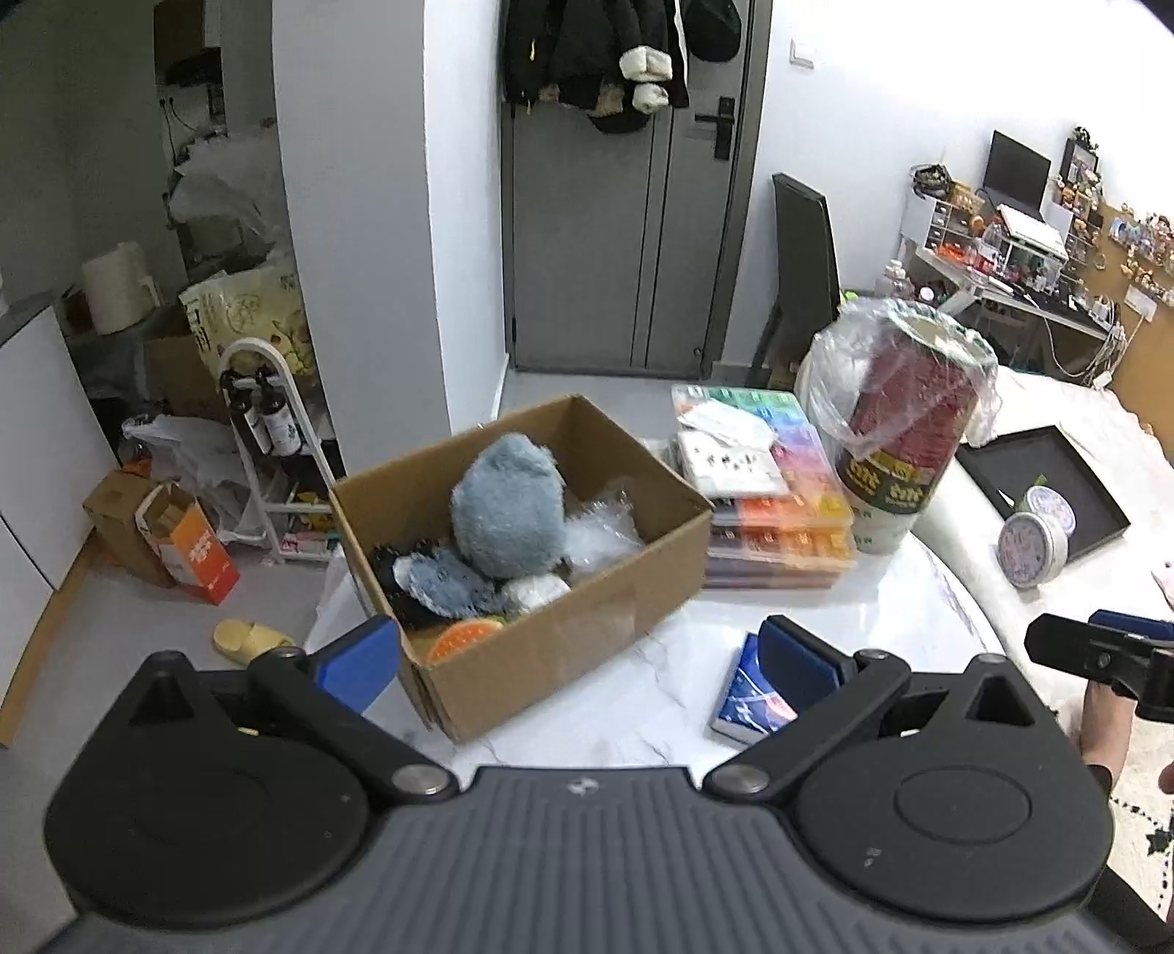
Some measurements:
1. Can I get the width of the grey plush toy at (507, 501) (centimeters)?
7.4 cm
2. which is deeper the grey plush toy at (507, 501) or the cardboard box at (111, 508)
The cardboard box
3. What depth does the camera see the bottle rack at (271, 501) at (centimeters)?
114.2 cm
